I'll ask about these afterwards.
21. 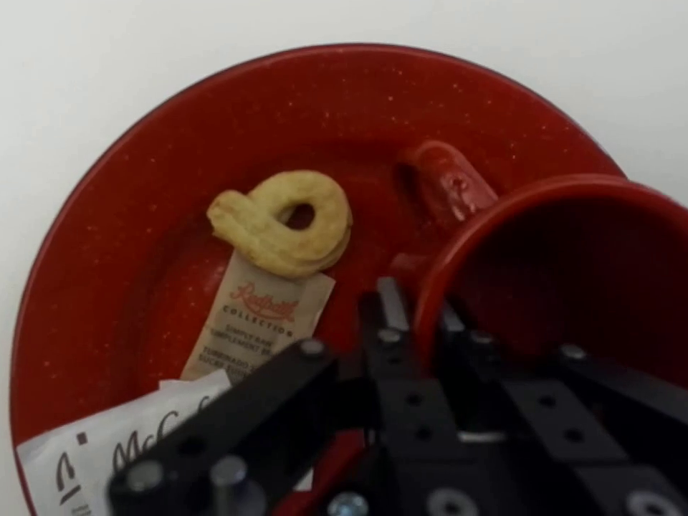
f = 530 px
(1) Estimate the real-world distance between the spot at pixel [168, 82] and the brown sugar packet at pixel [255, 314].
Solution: About 3.9 inches
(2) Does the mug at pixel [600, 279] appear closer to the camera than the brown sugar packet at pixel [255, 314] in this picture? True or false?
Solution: True
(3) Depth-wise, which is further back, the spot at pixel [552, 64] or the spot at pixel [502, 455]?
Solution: The spot at pixel [552, 64]
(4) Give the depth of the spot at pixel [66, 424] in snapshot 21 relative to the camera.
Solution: About 7.3 inches
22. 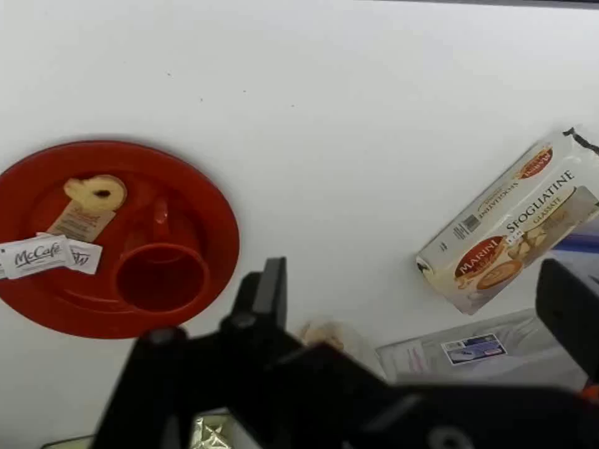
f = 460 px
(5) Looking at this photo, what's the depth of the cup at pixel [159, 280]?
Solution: About 20.3 inches
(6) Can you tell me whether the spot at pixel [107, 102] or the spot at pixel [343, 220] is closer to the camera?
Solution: The spot at pixel [107, 102]
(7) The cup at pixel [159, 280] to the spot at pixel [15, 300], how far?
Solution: About 5.9 inches
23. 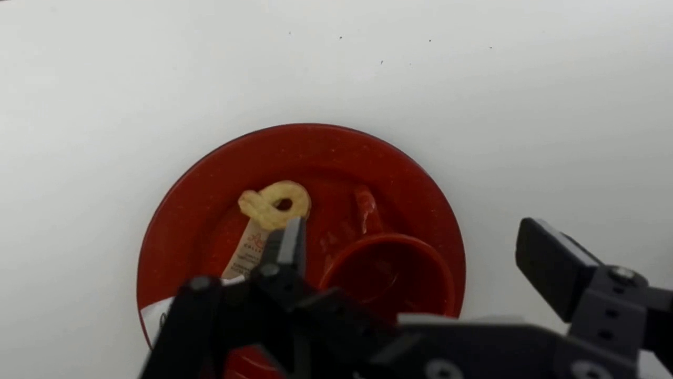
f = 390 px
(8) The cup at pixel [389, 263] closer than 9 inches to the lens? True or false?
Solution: False
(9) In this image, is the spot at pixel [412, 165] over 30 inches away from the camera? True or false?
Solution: False
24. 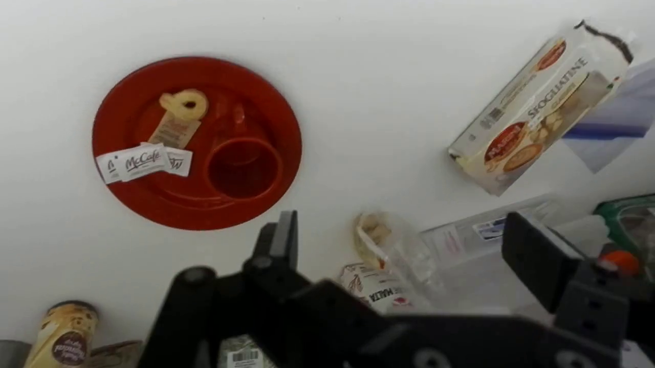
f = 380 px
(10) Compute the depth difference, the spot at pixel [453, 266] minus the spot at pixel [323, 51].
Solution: About 7.2 inches
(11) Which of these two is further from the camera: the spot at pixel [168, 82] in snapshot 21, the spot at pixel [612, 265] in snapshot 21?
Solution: The spot at pixel [168, 82] in snapshot 21
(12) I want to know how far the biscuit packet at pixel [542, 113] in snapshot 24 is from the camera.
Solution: About 20.9 inches
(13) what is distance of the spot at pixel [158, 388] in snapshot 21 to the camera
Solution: About 7.9 inches
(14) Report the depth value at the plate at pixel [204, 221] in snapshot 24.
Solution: About 21.7 inches
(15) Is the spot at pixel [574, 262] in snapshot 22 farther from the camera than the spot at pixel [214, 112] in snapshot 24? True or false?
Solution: True
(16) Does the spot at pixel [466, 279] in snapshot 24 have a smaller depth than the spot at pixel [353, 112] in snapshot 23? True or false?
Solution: False
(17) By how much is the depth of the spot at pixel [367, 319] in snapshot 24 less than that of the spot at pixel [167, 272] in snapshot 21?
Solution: 4.5 inches
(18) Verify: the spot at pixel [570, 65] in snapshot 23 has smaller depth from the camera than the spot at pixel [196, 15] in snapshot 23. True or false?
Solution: False
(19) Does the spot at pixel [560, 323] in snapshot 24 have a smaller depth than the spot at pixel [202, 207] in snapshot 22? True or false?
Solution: True
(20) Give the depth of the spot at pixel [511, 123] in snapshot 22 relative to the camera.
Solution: About 20.8 inches
